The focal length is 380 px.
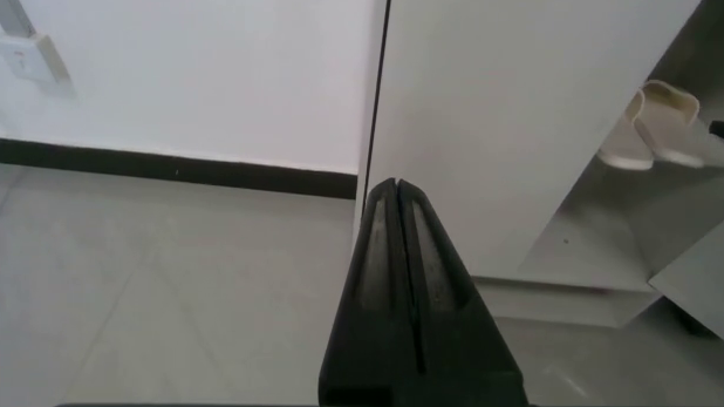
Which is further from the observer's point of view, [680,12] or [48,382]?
[48,382]

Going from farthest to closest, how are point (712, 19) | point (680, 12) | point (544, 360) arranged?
point (544, 360)
point (712, 19)
point (680, 12)

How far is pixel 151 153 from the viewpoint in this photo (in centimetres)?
72.0

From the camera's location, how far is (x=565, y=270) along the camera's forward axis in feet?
1.866

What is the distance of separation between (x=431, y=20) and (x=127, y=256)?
2.065 ft

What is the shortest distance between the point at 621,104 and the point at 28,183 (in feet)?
3.153

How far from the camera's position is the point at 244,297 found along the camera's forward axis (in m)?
0.623

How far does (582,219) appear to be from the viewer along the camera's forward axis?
2.049ft

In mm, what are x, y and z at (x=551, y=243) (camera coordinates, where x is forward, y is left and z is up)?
(594, -299, -63)

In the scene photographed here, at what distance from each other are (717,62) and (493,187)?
372 millimetres

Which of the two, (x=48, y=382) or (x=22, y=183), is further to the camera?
(x=22, y=183)

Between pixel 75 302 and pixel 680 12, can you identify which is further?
pixel 75 302

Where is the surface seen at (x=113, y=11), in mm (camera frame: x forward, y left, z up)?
(555, 364, 281)

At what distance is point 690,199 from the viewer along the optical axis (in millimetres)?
507

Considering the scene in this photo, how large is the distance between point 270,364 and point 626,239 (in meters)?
0.597

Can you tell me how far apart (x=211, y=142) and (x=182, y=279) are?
25.0 centimetres

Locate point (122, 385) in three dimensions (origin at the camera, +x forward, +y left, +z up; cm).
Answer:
(53.0, 34.0, -25.8)

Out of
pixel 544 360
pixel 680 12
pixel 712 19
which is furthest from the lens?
pixel 544 360

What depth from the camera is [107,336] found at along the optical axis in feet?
1.873

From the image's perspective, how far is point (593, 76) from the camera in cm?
31.9

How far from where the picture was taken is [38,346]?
556 millimetres

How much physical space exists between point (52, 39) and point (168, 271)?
15.85 inches

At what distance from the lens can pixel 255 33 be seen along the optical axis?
56.3cm
